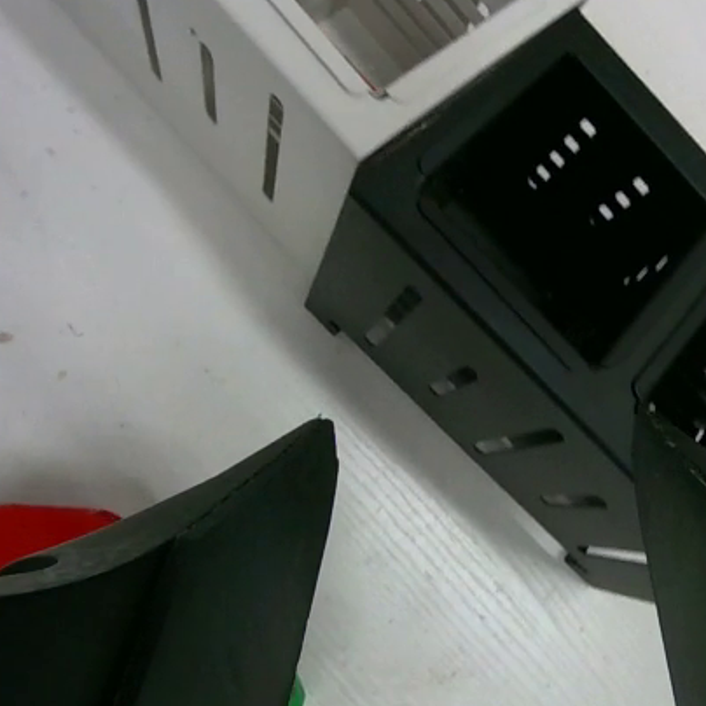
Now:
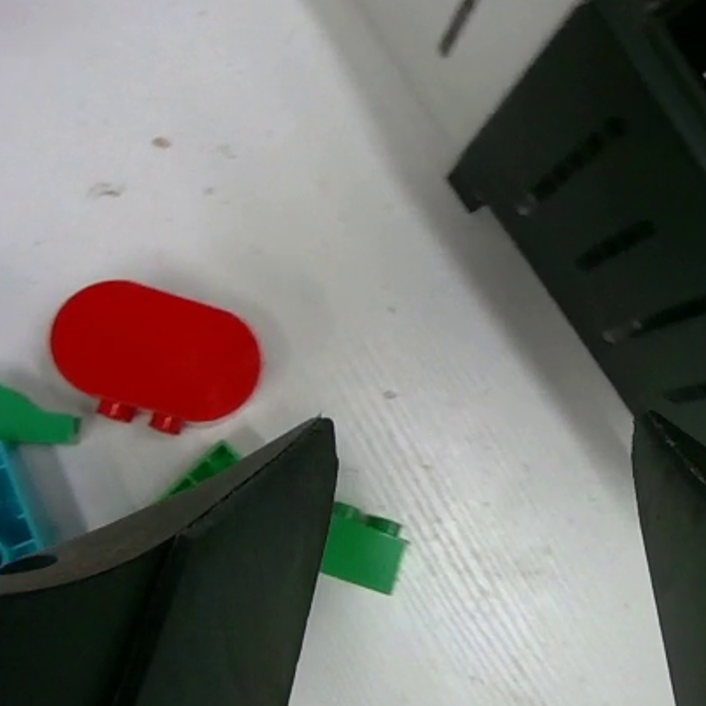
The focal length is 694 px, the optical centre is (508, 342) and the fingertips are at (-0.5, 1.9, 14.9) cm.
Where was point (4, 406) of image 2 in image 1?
out of view
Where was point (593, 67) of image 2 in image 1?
[378, 242]
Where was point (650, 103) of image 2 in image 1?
[433, 279]
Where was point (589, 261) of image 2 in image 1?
[441, 388]
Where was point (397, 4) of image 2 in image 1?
[219, 149]
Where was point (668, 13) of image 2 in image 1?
[440, 175]
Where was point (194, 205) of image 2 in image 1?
[47, 393]
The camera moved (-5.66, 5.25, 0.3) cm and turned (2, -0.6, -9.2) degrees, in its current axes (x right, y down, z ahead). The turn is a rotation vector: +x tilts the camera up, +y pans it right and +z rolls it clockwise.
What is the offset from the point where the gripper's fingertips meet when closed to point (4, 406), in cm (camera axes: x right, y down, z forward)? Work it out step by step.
Same point in image 1: out of view, so can't triangulate
Depth ≈ 21.4 cm
Right of the camera ≈ -15.8 cm
Down from the camera ≈ 2.0 cm
From the fingertips = (right, down, depth) - fingertips = (-15.8, 2.0, 21.4) - (-0.5, 1.9, 14.9) = (-15.3, 0.1, 6.5) cm
Would the fingertips close on that exact spot? no
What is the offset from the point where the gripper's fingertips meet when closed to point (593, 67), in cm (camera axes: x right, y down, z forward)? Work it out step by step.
Same point in image 1: (378, 242)
Lens distortion: small
Corrected for the turn = (378, 242) rotated by (-2, 0.6, 9.2) degrees = (402, 248)
Disparity in x = 402 - 593 = -191 px
Pixels from centre = 402 - 508 = -106 px
Depth = (focal length * move right - pixels from centre * move ahead) / disparity = (694 * (-5.66) - (-106) * 0.3) / (-191) = (-3928.04 - (-31.8)) / (-191) = -3896.24 / (-191) = 20.4 cm
Right of the camera = (x - centre x) * depth / focal length = (593 - 508) * 20.4 / 694 = 2.5 cm
Down from the camera = (y - centre y) * depth / focal length = (67 - 342) * 20.4 / 694 = -8.1 cm
From the fingertips = (right, down, depth) - fingertips = (2.5, -8.1, 20.4) - (-0.5, 1.9, 14.9) = (3.0, -10.0, 5.5) cm
Would the fingertips close on that exact spot? no
